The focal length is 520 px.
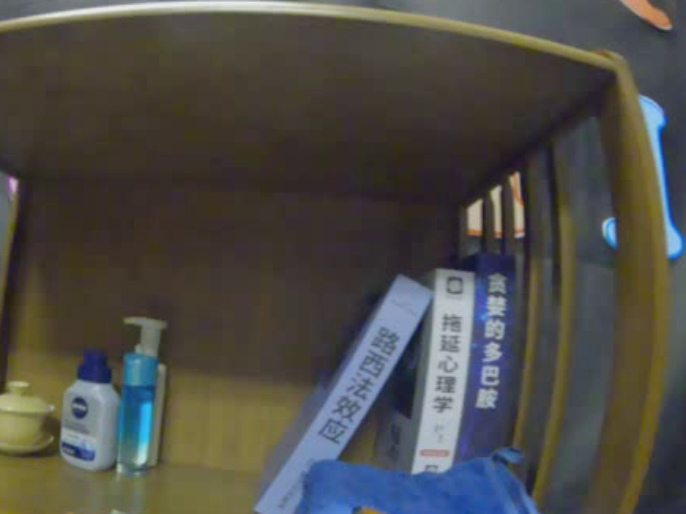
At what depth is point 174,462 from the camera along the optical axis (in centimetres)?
51.1

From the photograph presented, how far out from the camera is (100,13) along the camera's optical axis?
0.263m

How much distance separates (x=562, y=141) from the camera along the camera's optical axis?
385mm

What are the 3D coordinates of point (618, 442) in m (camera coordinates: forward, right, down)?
(0.239, 0.159, 0.106)

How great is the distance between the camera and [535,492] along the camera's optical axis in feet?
1.006

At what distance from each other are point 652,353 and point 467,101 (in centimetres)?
23.6

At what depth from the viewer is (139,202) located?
23.14 inches

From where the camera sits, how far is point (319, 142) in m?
0.463

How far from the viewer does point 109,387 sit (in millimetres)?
455

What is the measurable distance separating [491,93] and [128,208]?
0.440 metres

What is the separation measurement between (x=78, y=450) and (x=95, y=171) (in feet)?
1.176

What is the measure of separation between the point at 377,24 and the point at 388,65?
49 millimetres

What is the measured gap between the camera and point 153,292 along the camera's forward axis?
565 mm

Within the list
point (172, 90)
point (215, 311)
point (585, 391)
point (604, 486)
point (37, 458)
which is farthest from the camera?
point (585, 391)

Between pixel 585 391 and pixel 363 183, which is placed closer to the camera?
pixel 363 183

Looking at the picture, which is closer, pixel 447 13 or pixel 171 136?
pixel 171 136

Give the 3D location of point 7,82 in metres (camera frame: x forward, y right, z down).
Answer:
(0.324, -0.249, -0.171)

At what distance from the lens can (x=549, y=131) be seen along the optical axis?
39.2 cm

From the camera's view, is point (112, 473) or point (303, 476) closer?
point (303, 476)

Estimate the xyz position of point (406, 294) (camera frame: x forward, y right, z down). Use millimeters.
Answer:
(418, 52, 33)

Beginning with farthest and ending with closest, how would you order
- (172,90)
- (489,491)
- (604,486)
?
1. (172,90)
2. (489,491)
3. (604,486)

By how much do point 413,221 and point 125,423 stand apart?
41.8 cm

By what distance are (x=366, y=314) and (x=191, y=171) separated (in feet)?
0.853
